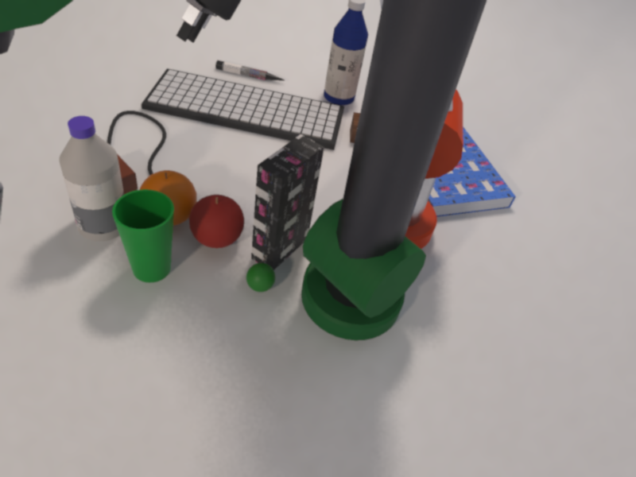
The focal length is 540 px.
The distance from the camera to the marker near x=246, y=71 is 43 inches.
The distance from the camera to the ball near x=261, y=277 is 28 inches.
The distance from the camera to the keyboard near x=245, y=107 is 40 inches.
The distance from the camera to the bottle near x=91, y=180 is 27 inches.
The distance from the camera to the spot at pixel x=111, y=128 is 36 inches.
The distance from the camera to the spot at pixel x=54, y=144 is 35 inches.
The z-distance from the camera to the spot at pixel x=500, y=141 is 42 inches.
